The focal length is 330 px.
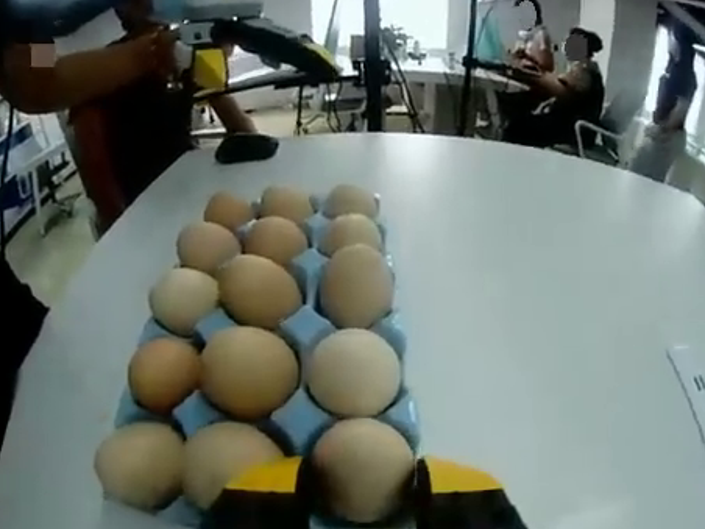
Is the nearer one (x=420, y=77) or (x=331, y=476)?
(x=331, y=476)

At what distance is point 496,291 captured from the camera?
226mm

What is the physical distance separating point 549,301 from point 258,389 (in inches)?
8.36

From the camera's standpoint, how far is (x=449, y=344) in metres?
0.192

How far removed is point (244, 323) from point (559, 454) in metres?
0.183

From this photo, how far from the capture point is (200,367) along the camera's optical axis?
0.416 feet

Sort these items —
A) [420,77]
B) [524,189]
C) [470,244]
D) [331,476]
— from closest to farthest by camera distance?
[331,476] < [470,244] < [524,189] < [420,77]

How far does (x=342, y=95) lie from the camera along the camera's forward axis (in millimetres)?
2024

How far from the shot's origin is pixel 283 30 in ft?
0.848

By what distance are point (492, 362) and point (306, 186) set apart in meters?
0.274

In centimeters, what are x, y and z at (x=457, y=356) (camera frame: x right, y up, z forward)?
(6.3, -5.4, 18.4)

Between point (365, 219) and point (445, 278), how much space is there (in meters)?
0.081

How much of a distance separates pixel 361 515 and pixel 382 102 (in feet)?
2.469

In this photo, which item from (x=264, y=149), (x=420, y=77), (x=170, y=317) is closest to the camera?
(x=170, y=317)

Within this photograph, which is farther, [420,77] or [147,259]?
[420,77]

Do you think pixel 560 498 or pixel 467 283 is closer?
pixel 560 498

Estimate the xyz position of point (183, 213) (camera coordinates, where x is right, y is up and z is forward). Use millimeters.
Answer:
(-194, 64, 341)

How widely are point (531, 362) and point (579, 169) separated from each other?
1.490 ft

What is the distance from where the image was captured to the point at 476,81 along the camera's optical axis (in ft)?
5.120

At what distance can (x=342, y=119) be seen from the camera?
220.3cm

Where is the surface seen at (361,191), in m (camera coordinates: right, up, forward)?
(0.006, 0.055, 0.242)

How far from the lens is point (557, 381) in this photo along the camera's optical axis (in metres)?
0.164

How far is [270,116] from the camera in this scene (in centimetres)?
372.5
